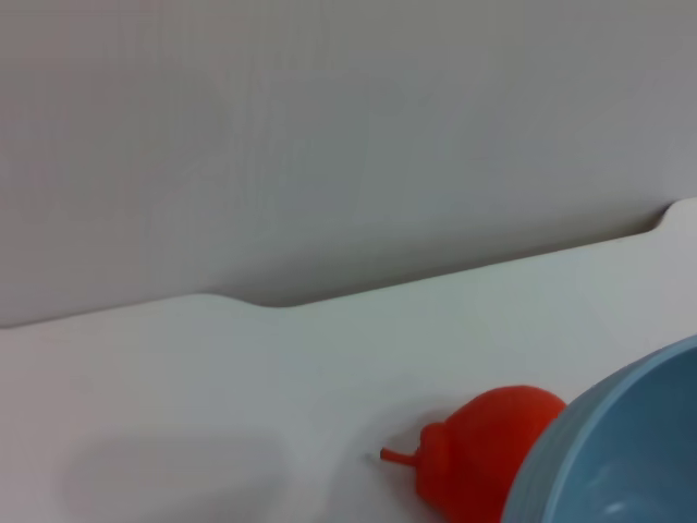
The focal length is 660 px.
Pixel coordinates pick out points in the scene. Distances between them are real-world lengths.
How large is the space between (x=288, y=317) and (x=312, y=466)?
0.094 meters

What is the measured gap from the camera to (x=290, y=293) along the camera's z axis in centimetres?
43.3

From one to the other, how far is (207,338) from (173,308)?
2.8 centimetres

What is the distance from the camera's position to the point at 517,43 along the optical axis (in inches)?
12.96

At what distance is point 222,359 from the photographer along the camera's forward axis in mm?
371

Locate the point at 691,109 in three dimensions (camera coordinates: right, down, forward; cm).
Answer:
(22.8, -10.1, 43.7)

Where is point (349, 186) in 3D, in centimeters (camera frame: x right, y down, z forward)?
(0.4, -4.3, 37.1)

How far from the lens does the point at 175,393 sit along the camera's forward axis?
0.353 meters

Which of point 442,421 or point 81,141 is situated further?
point 442,421

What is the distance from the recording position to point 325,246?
0.407m

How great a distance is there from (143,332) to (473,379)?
19.3 centimetres

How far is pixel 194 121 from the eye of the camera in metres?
0.296

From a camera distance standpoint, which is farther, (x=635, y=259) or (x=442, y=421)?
(x=635, y=259)

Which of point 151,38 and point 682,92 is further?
point 682,92

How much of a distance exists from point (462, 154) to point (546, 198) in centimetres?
10.4

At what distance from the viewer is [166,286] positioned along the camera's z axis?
38.1cm

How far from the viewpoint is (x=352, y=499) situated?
0.334 metres

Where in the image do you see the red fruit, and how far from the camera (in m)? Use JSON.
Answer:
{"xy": [485, 449], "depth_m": 0.314}
